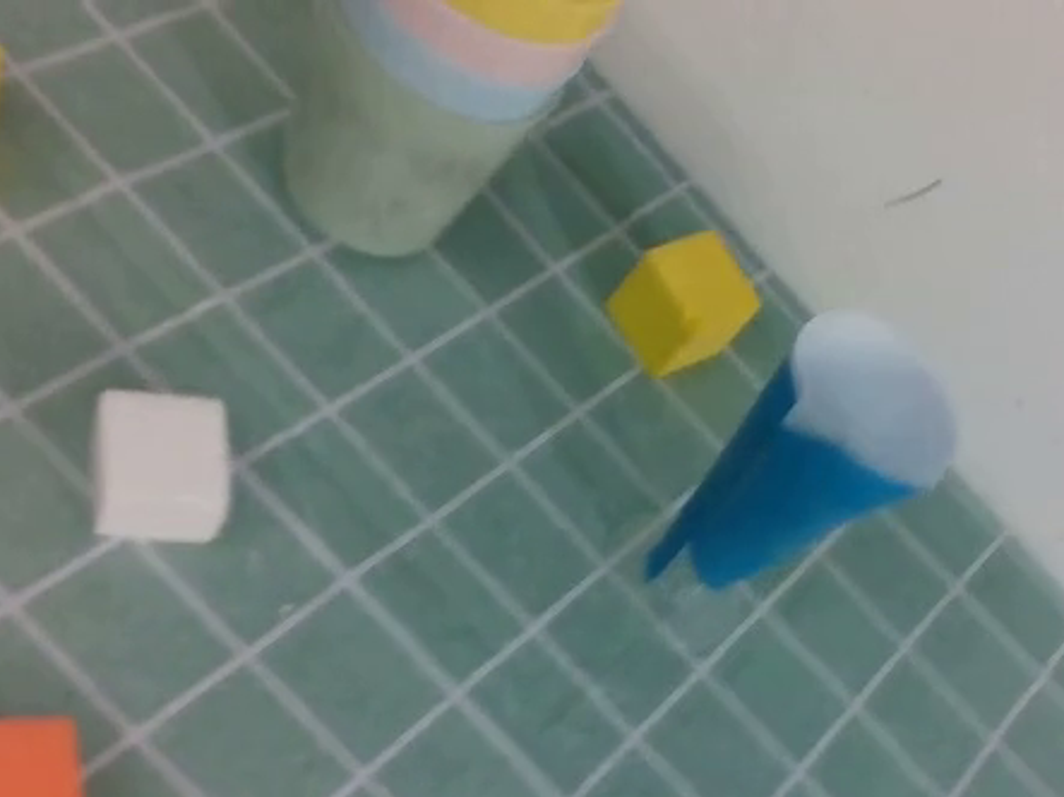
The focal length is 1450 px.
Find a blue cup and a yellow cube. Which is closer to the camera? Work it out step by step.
Blue cup: at (846, 433), depth ≈ 41.3 cm
Yellow cube: at (688, 301), depth ≈ 53.9 cm
Depths: 41.3 < 53.9
Answer: blue cup
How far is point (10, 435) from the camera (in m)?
0.422
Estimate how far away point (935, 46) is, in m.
0.527
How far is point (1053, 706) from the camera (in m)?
0.584
